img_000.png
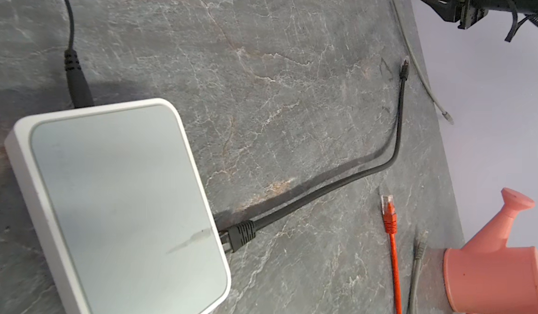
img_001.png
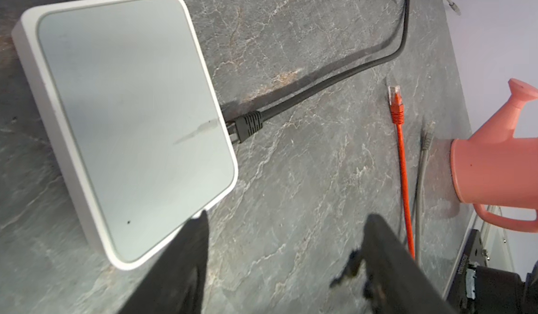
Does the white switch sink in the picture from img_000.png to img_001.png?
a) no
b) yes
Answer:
a)
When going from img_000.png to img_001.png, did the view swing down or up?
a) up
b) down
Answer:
b)
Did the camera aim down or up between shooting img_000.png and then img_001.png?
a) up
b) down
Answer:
b)
